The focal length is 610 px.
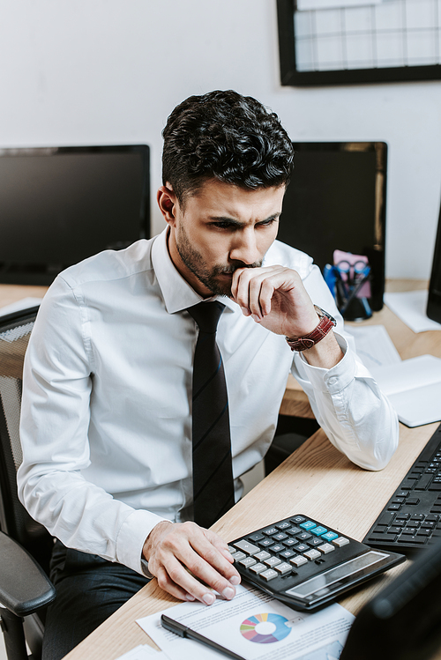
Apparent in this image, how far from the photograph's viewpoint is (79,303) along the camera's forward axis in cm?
104

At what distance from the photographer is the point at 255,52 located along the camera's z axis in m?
1.89

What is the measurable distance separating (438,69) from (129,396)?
1.31m

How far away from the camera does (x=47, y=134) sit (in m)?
2.26

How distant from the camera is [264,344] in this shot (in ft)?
3.85

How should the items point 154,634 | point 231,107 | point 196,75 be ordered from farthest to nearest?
point 196,75
point 231,107
point 154,634

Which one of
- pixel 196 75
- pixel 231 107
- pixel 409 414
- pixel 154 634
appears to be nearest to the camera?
pixel 154 634

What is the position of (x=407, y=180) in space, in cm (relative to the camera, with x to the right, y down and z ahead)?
(57, -46, 185)

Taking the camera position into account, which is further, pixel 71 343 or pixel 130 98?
pixel 130 98

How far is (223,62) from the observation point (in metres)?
1.94

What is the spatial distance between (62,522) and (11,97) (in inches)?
73.1

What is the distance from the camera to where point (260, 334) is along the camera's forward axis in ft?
3.84

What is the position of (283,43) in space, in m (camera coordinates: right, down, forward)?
(0.19, -0.86, 1.82)

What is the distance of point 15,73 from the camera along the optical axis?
2217 millimetres

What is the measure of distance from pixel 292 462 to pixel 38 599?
1.48ft

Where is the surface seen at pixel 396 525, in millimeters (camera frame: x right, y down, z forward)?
(239, 266, 825)

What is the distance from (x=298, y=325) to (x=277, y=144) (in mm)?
296

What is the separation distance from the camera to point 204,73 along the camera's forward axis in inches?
77.7

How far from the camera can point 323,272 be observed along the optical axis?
5.88ft

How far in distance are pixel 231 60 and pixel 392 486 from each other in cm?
149

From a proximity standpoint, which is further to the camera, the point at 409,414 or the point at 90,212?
the point at 90,212

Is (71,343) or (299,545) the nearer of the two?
(299,545)

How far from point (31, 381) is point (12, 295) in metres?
1.12
